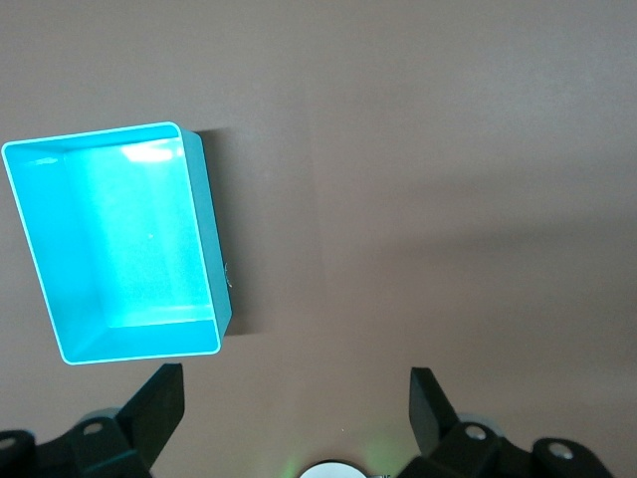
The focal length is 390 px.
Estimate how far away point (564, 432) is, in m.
0.67
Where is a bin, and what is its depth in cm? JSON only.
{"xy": [214, 249], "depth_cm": 58.8}
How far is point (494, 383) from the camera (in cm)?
65.6
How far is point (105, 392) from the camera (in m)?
0.69
